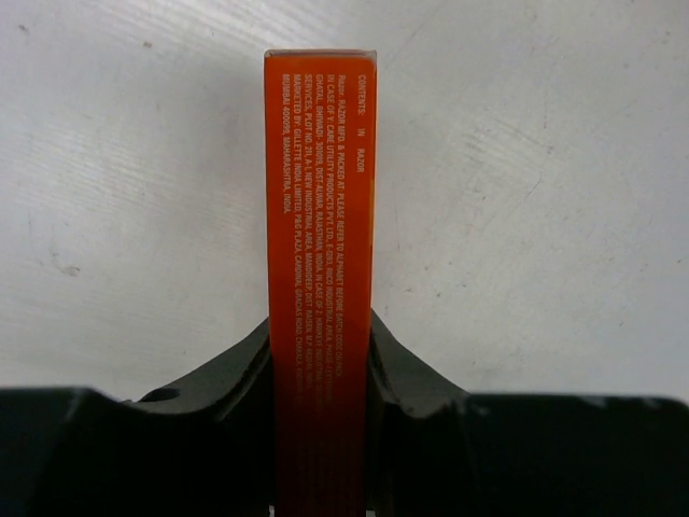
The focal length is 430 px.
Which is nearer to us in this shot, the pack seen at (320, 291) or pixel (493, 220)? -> the pack seen at (320, 291)
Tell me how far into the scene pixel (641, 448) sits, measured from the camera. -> 3.1 centimetres
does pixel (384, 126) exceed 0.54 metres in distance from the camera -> no
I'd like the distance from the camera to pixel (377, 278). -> 28.7 centimetres
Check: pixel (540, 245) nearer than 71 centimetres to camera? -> yes
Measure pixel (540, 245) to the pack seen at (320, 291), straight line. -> 25.8 centimetres
